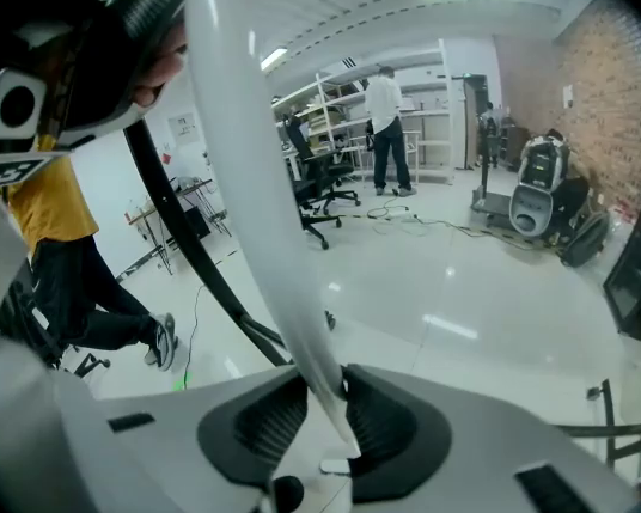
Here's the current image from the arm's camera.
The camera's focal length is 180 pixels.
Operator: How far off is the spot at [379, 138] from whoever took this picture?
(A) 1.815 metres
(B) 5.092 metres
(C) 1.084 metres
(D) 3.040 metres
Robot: (A)
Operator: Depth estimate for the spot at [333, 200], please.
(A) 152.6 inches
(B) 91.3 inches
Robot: (B)
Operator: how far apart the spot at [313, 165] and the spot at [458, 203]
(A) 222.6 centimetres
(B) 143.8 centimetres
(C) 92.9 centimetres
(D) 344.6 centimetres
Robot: (B)
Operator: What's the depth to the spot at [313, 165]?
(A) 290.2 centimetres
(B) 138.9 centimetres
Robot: (B)
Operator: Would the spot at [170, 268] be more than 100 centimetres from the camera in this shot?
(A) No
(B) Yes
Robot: (B)
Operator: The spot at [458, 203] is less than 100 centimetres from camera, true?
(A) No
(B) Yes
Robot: (A)
